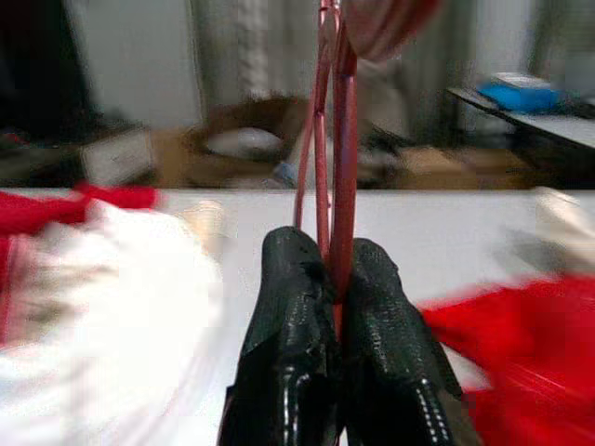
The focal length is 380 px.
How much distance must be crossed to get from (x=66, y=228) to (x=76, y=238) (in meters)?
0.017

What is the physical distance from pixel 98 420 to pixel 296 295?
20.0cm

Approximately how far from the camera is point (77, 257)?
0.966 feet

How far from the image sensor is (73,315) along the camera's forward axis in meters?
0.252

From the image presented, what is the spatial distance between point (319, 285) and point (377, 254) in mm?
21

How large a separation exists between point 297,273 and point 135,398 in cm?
20.1

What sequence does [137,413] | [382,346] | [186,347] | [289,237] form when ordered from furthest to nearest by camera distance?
[186,347] → [137,413] → [289,237] → [382,346]

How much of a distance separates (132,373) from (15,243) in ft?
0.370

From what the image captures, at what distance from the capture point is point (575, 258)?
0.379m

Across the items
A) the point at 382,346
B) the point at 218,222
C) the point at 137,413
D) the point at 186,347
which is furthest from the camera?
the point at 218,222

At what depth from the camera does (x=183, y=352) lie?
259 millimetres

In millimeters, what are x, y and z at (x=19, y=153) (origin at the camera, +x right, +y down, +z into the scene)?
(-766, -192, 1014)

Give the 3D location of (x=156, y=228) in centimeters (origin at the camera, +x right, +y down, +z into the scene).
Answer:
(-13.4, 0.5, 35.2)

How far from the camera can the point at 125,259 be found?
1.005 feet

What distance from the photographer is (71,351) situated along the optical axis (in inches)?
8.87

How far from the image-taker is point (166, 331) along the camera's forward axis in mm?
267

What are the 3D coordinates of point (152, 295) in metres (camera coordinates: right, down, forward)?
(-0.111, 0.056, 0.285)

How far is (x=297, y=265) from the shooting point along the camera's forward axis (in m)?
0.074

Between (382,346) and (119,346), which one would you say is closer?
(382,346)

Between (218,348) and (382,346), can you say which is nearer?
(382,346)

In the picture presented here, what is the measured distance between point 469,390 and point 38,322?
0.961 ft

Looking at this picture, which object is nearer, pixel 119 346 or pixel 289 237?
pixel 289 237

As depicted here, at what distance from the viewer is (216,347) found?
0.295 meters
